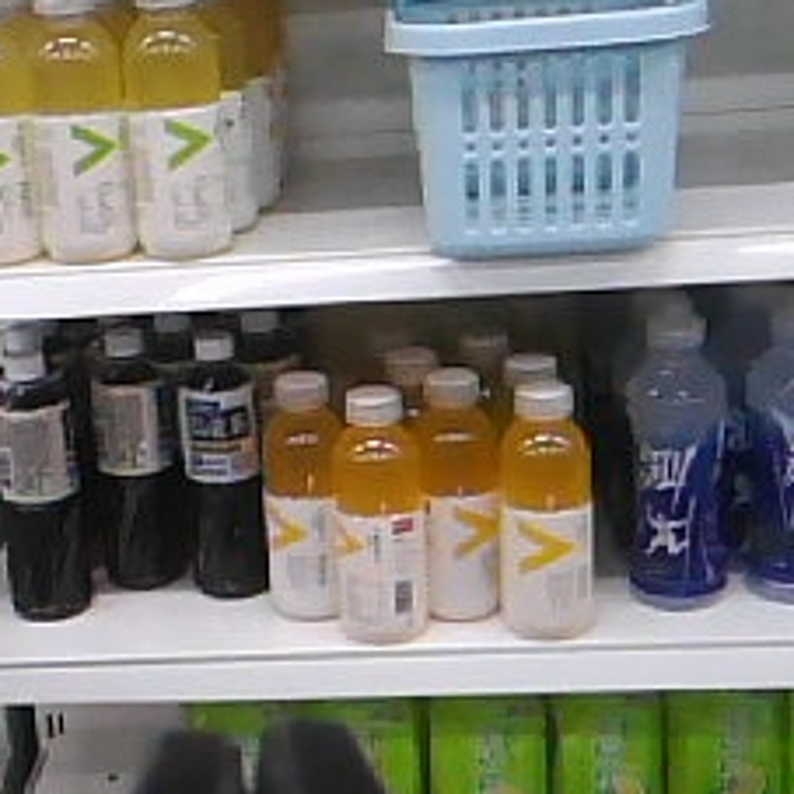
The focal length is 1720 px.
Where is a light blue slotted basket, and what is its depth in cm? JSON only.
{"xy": [543, 82], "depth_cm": 105.5}
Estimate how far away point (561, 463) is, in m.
1.199
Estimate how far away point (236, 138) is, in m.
1.199
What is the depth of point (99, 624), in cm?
132.7
